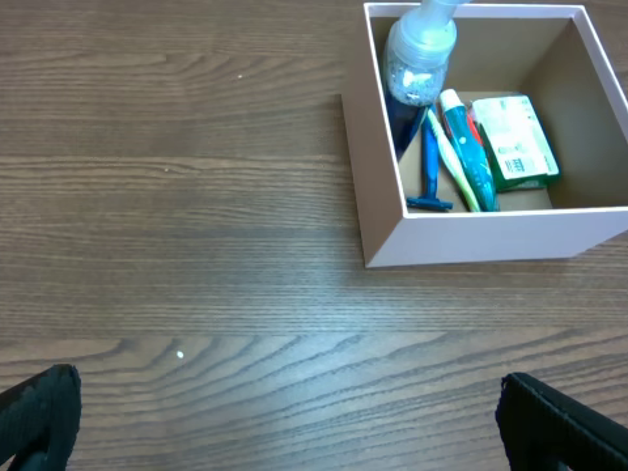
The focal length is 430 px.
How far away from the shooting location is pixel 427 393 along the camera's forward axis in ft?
1.057

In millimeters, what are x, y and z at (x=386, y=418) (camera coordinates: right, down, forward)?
(53, 134, 312)

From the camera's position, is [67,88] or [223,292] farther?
[67,88]

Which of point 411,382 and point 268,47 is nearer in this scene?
point 411,382

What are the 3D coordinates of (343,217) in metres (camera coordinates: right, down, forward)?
(0.025, -0.015, 0.371)

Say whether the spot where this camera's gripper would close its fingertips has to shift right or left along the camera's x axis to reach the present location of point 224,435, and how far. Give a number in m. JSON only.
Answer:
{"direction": "left", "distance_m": 0.057}

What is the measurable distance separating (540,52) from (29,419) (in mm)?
460

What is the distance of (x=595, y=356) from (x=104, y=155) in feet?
1.464

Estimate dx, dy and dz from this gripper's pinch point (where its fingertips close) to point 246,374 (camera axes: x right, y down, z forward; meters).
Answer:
(-0.044, 0.069, 0.217)

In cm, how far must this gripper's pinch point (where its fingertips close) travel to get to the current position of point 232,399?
23.2

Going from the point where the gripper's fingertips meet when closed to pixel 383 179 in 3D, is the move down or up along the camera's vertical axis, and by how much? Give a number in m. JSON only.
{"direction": "up", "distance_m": 0.072}

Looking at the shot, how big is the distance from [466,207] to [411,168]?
6.0 centimetres

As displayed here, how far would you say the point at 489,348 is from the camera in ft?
1.121

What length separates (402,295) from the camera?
0.350 metres

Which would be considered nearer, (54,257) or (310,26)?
(54,257)

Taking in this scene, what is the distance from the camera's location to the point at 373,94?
0.311 m

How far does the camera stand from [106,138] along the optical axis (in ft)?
1.227

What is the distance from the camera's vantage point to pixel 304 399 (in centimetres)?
31.0

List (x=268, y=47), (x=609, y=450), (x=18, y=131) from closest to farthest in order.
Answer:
(x=609, y=450) → (x=18, y=131) → (x=268, y=47)

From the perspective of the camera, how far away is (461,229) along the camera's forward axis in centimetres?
28.6

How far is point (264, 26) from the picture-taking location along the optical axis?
0.447 m

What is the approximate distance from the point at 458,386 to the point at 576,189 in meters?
0.196

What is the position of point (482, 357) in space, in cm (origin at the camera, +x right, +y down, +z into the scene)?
(13.2, 9.6, 33.8)

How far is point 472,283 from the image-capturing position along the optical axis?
0.361 metres

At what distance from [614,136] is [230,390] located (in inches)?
13.52

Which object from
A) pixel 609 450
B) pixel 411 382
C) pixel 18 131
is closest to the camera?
pixel 609 450

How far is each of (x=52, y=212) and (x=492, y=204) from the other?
1.223 ft
